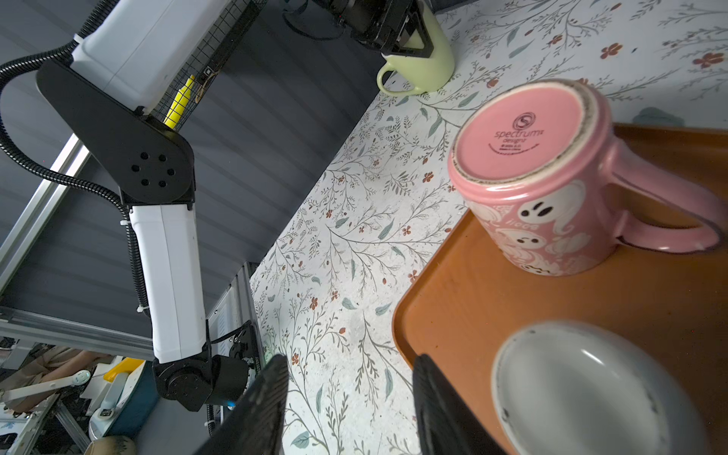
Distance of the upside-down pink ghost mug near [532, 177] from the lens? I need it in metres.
0.135
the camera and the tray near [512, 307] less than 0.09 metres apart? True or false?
False
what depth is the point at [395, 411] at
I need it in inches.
9.7
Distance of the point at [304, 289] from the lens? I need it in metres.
0.440
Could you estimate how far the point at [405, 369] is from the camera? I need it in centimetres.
25.9
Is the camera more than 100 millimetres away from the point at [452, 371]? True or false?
True
